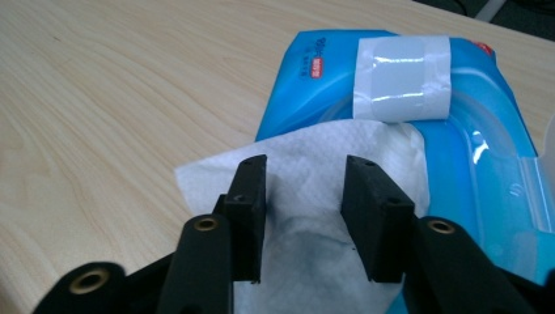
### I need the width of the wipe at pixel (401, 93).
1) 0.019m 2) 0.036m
2

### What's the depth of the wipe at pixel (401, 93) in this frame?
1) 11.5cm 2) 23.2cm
1

